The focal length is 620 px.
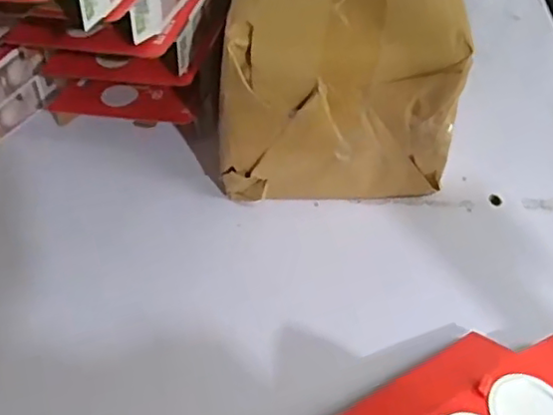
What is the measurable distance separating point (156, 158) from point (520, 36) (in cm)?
64.1

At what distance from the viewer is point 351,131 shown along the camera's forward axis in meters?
0.642

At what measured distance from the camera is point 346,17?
608 mm

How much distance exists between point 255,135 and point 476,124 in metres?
0.418

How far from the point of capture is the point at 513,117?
2.936 ft

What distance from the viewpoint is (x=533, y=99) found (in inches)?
35.47

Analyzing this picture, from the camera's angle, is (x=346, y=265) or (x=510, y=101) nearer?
(x=346, y=265)

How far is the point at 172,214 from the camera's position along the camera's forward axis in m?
0.733

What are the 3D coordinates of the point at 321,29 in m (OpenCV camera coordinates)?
(0.045, -0.177, 0.602)

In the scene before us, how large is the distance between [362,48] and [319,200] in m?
0.199

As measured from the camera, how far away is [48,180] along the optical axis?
776mm

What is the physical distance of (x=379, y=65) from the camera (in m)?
0.591

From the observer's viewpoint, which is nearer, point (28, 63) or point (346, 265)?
point (346, 265)

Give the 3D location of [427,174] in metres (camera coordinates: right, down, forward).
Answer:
(0.173, -0.038, 0.686)

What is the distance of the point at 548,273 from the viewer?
0.638 metres

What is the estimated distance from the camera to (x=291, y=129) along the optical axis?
0.645 m

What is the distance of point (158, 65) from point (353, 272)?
1.035 feet

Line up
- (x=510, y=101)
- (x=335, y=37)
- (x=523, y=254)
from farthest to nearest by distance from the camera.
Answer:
1. (x=510, y=101)
2. (x=523, y=254)
3. (x=335, y=37)

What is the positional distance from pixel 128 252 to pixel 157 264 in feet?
0.128

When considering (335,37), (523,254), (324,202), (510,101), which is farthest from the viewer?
(510,101)

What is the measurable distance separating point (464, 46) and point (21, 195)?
0.531 meters

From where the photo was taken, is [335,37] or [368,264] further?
[368,264]

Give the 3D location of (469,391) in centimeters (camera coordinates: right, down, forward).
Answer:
(16.0, 15.1, 50.3)
